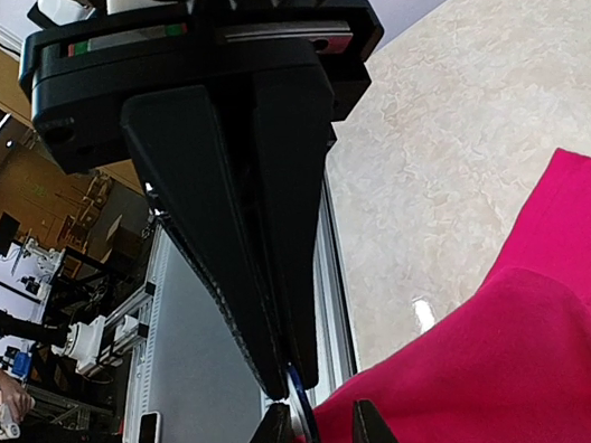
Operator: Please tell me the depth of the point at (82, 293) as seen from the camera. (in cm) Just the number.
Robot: 333.4
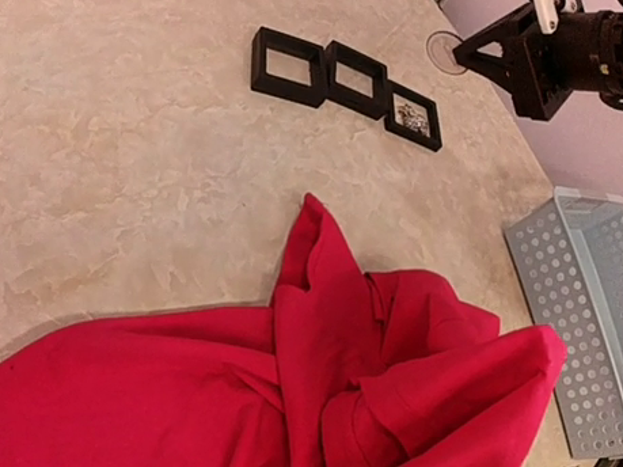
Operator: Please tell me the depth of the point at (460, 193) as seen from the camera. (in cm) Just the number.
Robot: 49.1
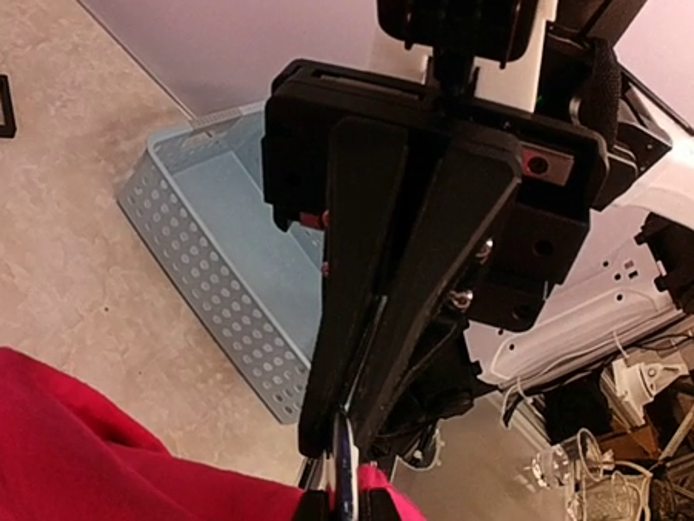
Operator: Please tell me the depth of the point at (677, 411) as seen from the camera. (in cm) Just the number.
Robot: 321.7
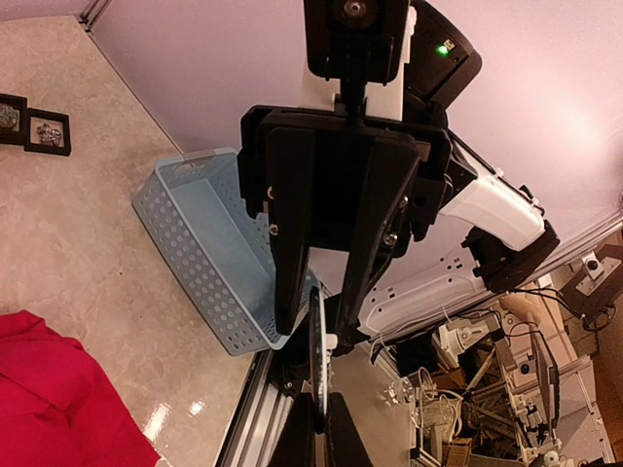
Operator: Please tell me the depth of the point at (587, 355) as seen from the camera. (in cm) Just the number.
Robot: 275.5
